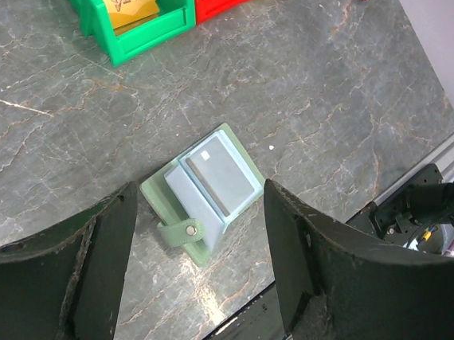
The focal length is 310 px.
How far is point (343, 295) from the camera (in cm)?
6.6
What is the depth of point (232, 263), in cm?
37.4
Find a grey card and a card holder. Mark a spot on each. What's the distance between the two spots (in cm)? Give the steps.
Grey card: at (220, 169), depth ≈ 38.1 cm
Card holder: at (173, 198), depth ≈ 33.8 cm
Offset in the image plane ≈ 6.0 cm
Depth offset = 38.1 − 33.8 = 4.3 cm
Distance = √(offset in the image plane² + depth offset²) = √(6.0² + 4.3²) = 7.4 cm
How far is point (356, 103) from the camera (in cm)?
52.0
